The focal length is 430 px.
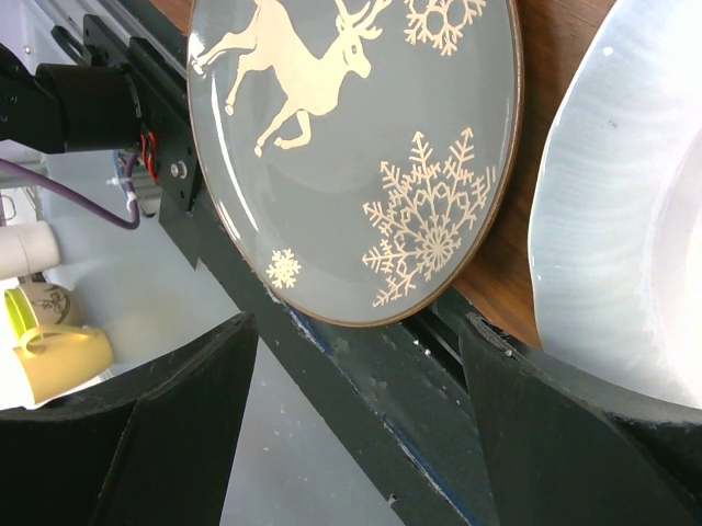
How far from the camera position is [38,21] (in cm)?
47.0

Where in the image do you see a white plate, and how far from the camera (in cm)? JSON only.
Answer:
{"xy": [625, 240], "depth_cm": 11.7}

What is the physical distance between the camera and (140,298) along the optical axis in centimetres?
47.7

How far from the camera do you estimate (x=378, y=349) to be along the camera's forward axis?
24.3 cm

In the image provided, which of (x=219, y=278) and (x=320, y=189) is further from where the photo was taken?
(x=219, y=278)

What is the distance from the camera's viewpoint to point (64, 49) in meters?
0.398

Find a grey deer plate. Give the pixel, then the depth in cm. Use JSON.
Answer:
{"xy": [351, 144], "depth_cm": 21.1}

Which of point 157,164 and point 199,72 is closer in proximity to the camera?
point 199,72

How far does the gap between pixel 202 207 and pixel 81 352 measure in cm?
39.0

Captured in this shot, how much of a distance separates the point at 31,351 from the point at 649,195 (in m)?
0.659

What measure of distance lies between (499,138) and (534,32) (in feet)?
0.132

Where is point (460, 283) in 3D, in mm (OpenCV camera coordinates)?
(46, 6, 198)

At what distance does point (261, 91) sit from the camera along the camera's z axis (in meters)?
0.241

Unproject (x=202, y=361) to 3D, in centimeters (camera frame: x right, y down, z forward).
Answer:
(-3.7, 2.1, 10.0)

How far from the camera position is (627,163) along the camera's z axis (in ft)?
0.363

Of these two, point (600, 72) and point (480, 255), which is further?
point (480, 255)

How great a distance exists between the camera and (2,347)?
2.005 feet

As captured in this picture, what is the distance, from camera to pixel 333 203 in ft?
0.746

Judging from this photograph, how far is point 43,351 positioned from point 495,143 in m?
0.619
